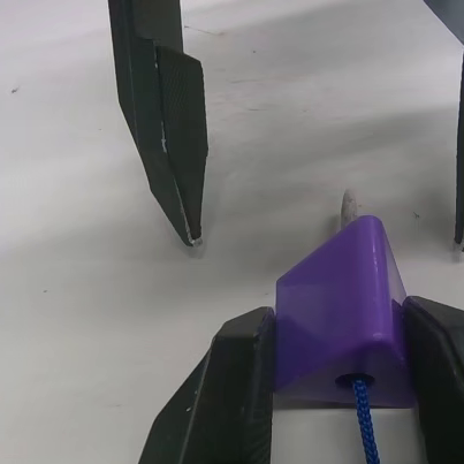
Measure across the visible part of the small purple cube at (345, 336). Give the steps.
Real span ≈ 3.7 cm
Opposite edges: (345, 227), (345, 405)
Span in the image = 405 - 227 = 178 px
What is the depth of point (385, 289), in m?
0.082
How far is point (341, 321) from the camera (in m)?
0.082
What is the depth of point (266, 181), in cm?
14.4
